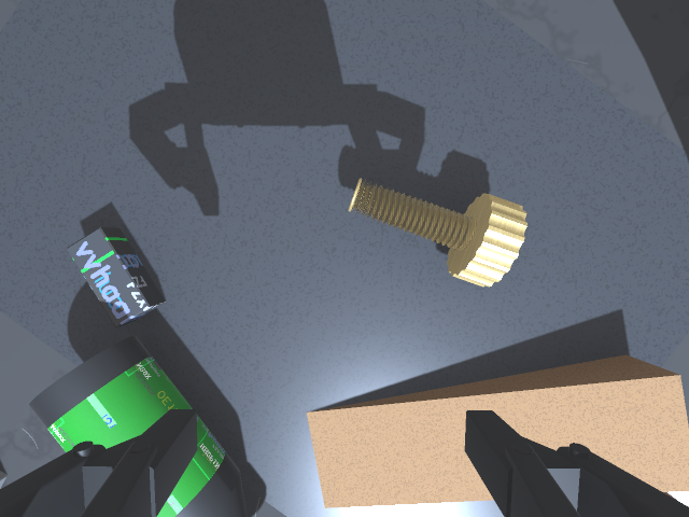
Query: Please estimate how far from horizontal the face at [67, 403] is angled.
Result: 7°
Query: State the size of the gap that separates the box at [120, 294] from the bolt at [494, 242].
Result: 125 mm
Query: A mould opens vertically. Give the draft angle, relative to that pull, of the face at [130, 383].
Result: 30°
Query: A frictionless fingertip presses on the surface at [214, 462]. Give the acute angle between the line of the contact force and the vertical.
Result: 81°
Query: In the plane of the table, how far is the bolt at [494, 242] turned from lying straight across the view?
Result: 20°
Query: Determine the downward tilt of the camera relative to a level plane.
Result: 88°
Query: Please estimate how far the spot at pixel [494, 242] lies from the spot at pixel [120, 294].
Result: 204 mm
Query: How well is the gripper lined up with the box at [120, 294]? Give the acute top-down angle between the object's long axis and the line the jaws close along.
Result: 58°
